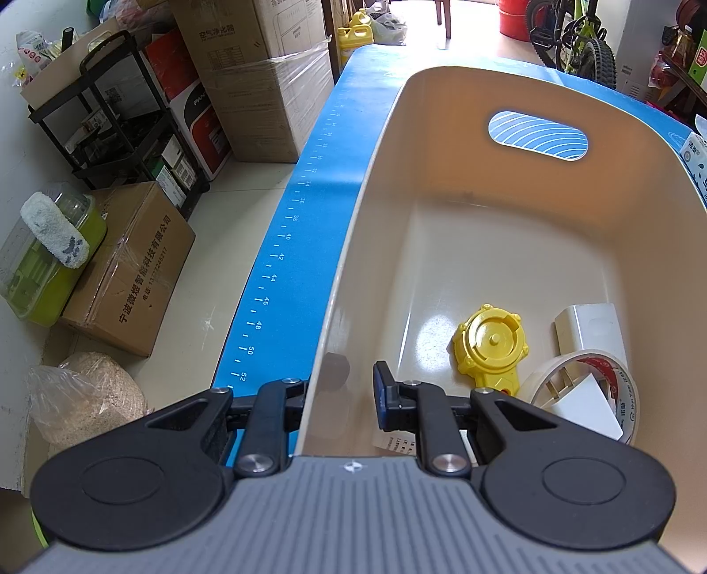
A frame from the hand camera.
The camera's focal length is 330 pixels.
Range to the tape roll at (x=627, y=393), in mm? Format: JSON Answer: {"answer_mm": 137}
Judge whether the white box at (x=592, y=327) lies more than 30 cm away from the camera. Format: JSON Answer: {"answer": false}
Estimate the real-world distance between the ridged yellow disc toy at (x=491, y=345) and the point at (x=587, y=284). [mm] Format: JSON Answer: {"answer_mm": 113}
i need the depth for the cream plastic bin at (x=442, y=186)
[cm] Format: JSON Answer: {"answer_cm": 25.0}
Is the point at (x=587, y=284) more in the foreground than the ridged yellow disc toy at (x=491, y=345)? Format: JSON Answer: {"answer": false}
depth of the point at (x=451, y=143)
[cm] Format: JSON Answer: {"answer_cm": 21.8}
